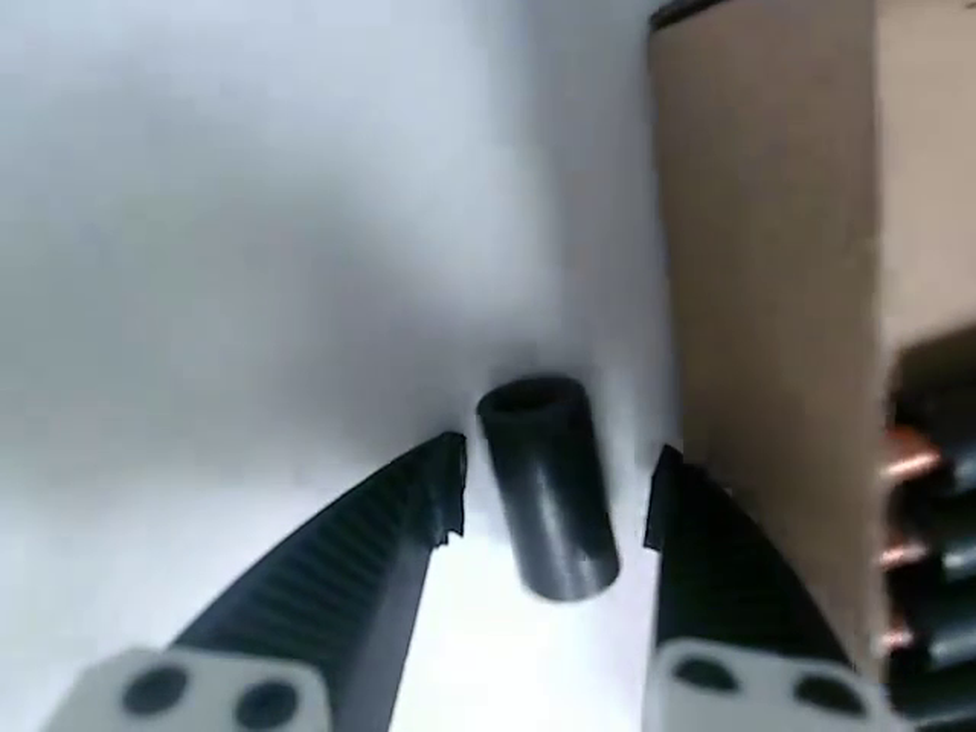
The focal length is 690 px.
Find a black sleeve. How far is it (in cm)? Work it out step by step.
Position in the image: (546, 487)
Edges: (525, 379), (583, 599)
Span in pixels = sqrt((583 - 525)^2 + (599 - 379)^2) = 228 px
Physical span: about 4.4 cm
Distance from the camera = focal length * physical span / span in pixels = 690 * 4.4 / 228 = 13.3 cm
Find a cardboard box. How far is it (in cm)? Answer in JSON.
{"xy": [763, 227], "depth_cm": 9.5}
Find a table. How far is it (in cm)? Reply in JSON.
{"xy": [227, 227], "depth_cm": 11.0}
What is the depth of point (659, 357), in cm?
13.0
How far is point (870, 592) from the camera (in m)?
0.096
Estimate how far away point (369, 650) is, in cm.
9.0
